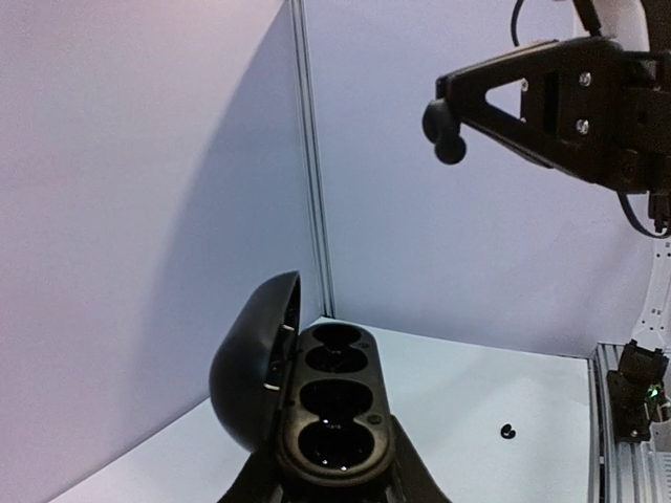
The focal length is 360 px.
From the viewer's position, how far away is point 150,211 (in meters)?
0.554

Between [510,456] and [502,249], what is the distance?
441 mm

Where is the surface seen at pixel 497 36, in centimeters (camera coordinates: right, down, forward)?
(34.4, -44.0, 60.3)

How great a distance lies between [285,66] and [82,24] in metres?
0.521

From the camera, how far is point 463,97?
0.121 metres

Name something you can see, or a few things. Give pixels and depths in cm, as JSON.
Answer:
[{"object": "small black rounded earbud", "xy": [446, 131], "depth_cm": 12.4}]

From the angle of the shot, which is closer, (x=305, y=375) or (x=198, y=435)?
(x=305, y=375)

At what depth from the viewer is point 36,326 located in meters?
0.385

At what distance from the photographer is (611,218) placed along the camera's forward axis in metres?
0.578

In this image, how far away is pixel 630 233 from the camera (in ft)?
1.840

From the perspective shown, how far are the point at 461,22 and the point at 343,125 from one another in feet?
1.260

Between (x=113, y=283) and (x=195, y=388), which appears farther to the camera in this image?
(x=195, y=388)

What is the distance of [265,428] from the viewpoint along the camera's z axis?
7.6 centimetres

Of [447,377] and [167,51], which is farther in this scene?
[447,377]

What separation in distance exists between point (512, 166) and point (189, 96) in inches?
25.91

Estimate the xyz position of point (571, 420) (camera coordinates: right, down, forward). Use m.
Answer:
(0.414, 0.302, 0.472)

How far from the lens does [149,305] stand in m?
0.561

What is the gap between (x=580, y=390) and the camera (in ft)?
1.761
